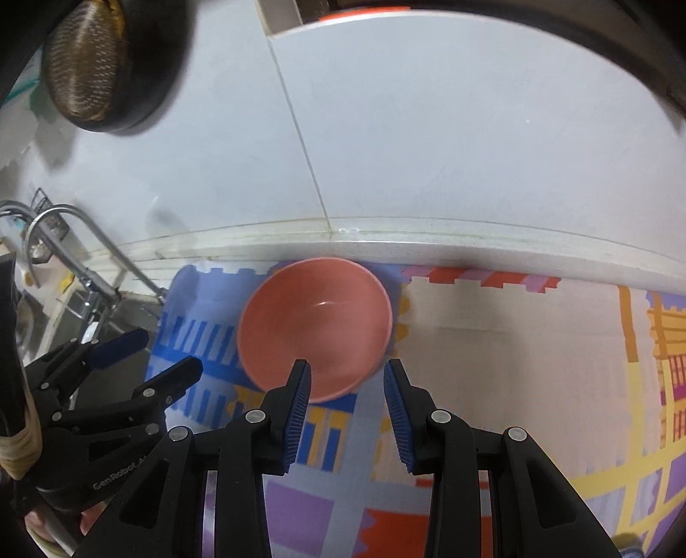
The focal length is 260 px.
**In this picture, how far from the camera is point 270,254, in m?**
0.295 m

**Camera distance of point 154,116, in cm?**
15.8 cm

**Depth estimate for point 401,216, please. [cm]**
23.6 cm

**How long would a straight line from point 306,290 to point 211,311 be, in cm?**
14.1 cm

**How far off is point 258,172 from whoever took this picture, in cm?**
21.7 cm

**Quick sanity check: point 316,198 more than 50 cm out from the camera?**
nope

